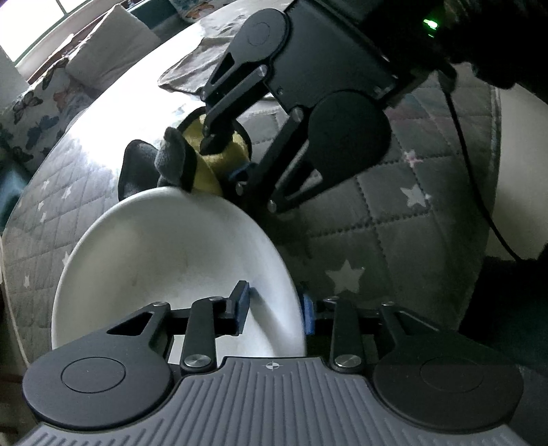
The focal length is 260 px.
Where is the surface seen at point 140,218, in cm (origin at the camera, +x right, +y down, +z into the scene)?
(-11.1, -0.7, 19.4)

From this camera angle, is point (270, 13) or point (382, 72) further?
point (270, 13)

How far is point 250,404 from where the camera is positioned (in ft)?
0.150

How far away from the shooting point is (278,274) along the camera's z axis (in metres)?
0.138

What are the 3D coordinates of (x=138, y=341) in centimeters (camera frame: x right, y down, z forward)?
(-4.2, 3.5, 6.5)

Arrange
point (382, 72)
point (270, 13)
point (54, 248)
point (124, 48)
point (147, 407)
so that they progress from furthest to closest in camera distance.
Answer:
1. point (124, 48)
2. point (54, 248)
3. point (270, 13)
4. point (382, 72)
5. point (147, 407)

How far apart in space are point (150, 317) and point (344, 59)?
149 millimetres

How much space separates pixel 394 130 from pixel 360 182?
0.255 feet

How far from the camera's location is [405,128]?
224 mm

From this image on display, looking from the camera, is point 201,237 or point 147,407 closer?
point 147,407

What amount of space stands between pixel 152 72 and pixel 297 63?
0.440m

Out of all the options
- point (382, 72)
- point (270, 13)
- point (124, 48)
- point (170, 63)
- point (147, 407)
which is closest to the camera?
point (147, 407)

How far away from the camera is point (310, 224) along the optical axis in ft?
0.662

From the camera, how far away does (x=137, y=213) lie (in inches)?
7.59

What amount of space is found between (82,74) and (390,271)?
1830 mm

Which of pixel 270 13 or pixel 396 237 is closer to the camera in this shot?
pixel 270 13

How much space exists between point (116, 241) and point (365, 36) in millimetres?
234

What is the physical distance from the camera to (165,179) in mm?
175

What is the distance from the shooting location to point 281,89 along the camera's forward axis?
0.135m

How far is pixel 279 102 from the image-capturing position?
0.136 meters

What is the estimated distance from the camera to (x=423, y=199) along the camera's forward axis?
0.190 m

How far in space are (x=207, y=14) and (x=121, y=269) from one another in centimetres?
199.2

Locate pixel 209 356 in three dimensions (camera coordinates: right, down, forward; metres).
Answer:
(-0.018, 0.037, 0.064)
